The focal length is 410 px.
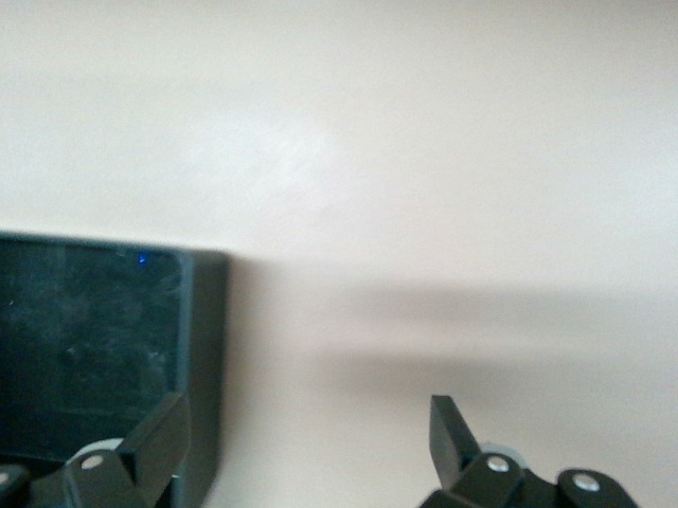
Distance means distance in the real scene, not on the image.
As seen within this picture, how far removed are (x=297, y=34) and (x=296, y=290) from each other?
0.739 feet

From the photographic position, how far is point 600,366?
34.8 cm

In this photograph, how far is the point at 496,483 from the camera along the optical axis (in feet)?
0.32

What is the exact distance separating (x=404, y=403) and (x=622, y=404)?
186mm

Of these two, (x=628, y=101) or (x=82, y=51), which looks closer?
(x=628, y=101)

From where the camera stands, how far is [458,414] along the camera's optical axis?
131 millimetres

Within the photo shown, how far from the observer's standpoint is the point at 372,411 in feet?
1.21

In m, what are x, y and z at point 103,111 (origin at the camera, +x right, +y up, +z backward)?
(-0.221, 0.134, -0.377)

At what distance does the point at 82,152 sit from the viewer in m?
0.38

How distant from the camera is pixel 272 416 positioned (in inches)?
14.94

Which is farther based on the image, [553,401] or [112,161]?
[112,161]

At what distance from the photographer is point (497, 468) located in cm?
10.2

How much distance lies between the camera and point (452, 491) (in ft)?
0.30

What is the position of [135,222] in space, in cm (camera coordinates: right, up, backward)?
(-19.2, 3.1, -38.0)

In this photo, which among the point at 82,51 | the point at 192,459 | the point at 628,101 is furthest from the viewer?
the point at 82,51

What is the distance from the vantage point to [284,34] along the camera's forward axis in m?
0.36

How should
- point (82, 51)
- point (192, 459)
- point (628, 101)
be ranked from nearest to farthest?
point (192, 459) < point (628, 101) < point (82, 51)

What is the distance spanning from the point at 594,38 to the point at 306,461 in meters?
0.44

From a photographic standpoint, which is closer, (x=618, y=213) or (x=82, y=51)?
(x=618, y=213)

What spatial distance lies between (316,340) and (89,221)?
0.24m

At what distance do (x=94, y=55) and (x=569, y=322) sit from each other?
19.19 inches

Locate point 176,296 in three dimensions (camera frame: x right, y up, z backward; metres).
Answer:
(-0.150, -0.037, -0.370)

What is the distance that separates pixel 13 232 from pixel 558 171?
0.50 meters
